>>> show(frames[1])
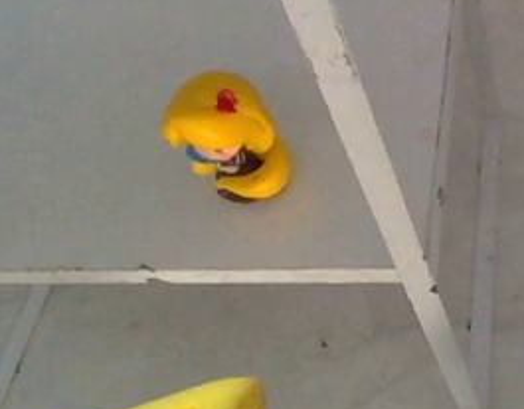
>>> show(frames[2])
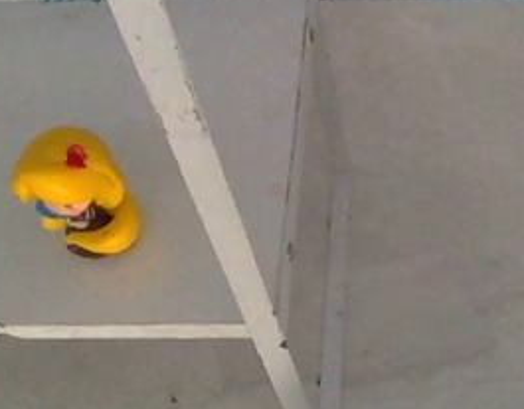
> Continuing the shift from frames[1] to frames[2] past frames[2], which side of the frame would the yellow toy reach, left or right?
left
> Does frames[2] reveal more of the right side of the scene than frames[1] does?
yes
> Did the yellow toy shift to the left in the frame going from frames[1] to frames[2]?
yes
